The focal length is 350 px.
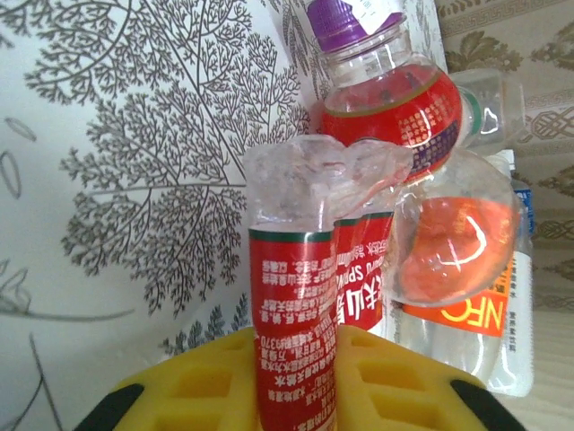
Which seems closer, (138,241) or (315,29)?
(138,241)

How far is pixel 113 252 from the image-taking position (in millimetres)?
86

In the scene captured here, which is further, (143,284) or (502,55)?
(502,55)

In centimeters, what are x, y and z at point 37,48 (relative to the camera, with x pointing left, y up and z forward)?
(5.4, 3.6, 7.4)

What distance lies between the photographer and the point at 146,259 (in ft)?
0.305

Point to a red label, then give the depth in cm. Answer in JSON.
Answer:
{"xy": [296, 295], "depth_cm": 6.5}

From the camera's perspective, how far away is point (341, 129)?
13.2 centimetres

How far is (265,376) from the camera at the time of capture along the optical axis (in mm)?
67

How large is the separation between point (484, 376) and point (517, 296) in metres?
0.073

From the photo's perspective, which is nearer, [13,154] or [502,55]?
[13,154]

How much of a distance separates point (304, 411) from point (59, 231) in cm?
6.5

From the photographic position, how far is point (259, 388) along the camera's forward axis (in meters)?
0.069

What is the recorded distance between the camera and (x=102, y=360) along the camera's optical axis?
8.4 centimetres

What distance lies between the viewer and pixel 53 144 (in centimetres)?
7.6

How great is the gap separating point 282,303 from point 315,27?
0.104 metres

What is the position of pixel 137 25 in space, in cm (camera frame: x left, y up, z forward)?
(4.0, 5.0, 9.1)

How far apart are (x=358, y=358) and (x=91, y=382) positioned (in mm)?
63

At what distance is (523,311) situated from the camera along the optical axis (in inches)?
9.62
